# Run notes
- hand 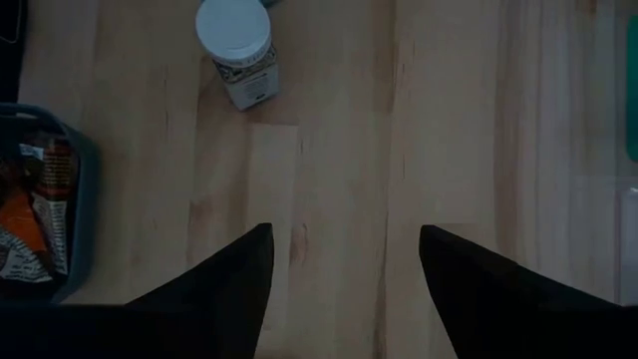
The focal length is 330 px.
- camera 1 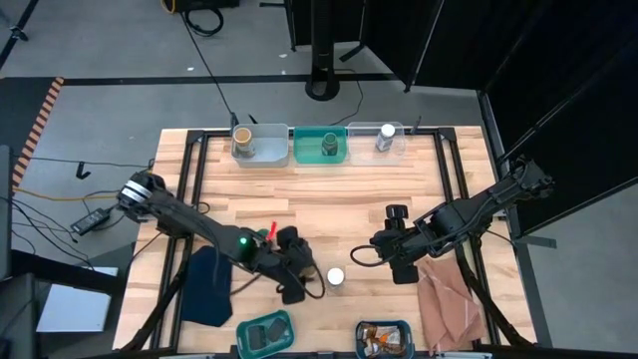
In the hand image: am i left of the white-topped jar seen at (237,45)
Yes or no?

No.

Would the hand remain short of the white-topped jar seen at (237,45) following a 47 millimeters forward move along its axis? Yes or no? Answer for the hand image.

Yes.

